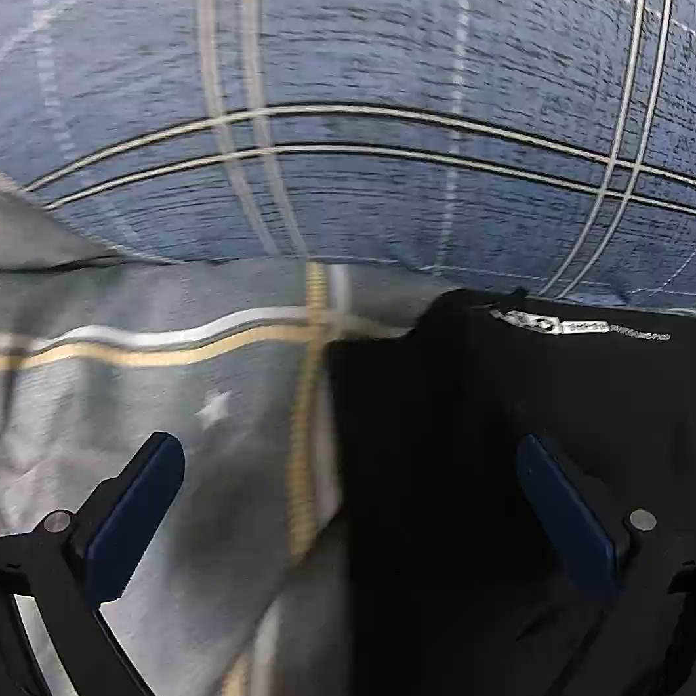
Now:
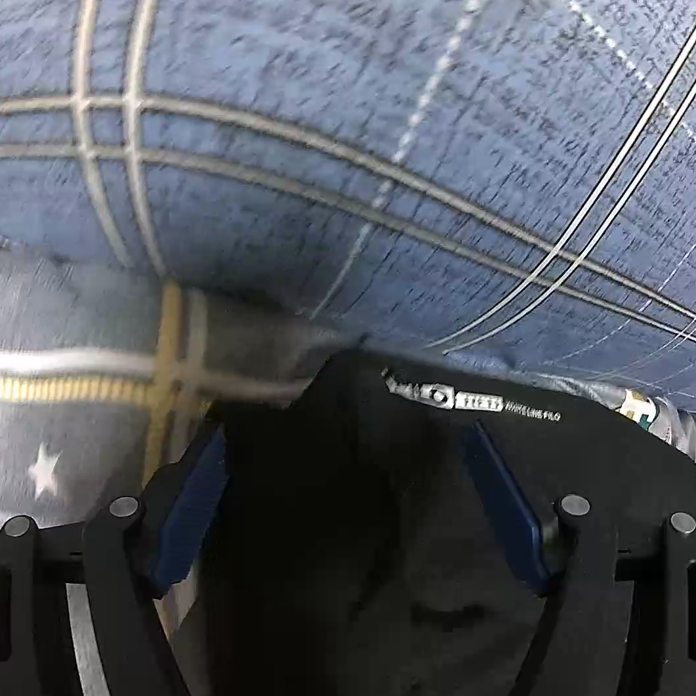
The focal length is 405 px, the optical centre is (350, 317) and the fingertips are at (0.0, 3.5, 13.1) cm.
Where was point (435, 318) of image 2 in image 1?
[538, 252]
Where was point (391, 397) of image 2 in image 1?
[496, 323]
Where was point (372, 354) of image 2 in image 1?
[493, 291]
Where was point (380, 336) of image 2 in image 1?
[499, 281]
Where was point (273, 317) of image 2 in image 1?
[404, 275]
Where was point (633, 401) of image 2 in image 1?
out of view
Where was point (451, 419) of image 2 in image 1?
[558, 344]
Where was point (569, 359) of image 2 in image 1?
[675, 282]
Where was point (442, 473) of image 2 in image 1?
[555, 396]
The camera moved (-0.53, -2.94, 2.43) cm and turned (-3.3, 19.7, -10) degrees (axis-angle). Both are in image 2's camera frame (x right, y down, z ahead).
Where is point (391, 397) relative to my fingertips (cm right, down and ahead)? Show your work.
Match in image 1: (496, 323)
Lens distortion: small
Without the rotation = (496, 323) rotated by (3.3, -19.7, 10) degrees = (350, 312)
Parallax in y = 312 - 397 = -85 px
Pixels from centre = 312 - 317 = -5 px
Depth = (focal length * move down - pixels from centre * move ahead) / parallax = (405 * (-2.94) - (-5) * 2.43) / (-85) = (-1190.7 - (-12.15)) / (-85) = -1178.55 / (-85) = 13.9 cm
Right of the camera = (x - centre x) * depth / focal length = (391 - 350) * 13.9 / 405 = 1.4 cm
Down from the camera = (y - centre y) * depth / focal length = (397 - 317) * 13.9 / 405 = 2.7 cm
From the fingertips = (right, down, depth) - fingertips = (1.4, 2.7, 13.9) - (0.0, 3.5, 13.1) = (1.4, -0.8, 0.8) cm
Would closing now pinch that exact spot? maybe
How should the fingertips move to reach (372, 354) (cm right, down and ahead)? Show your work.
Match in image 1: (493, 291)
Lens distortion: small
Without the rotation = (493, 291) rotated by (3.3, -19.7, 10) degrees = (353, 282)
Parallax in y = 282 - 354 = -72 px
Pixels from centre = 282 - 317 = -35 px
Depth = (focal length * move down - pixels from centre * move ahead) / parallax = (405 * (-2.94) - (-35) * 2.43) / (-72) = (-1190.7 - (-85.05)) / (-72) = -1105.65 / (-72) = 15.4 cm
Right of the camera = (x - centre x) * depth / focal length = (372 - 350) * 15.4 / 405 = 0.8 cm
Down from the camera = (y - centre y) * depth / focal length = (354 - 317) * 15.4 / 405 = 1.4 cm
From the fingertips = (right, down, depth) - fingertips = (0.8, 1.4, 15.4) - (0.0, 3.5, 13.1) = (0.8, -2.1, 2.3) cm
Would closing now pinch that exact spot? no
